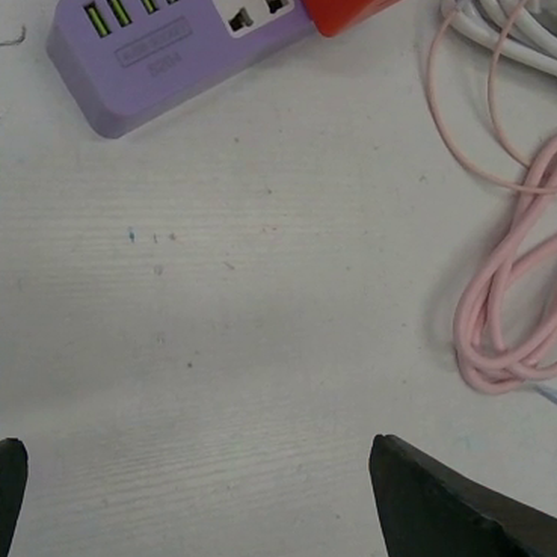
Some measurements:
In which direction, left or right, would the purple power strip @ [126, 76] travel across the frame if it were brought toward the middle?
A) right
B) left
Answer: A
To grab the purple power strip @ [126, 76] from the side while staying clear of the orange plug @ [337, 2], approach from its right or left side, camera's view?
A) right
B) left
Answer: B
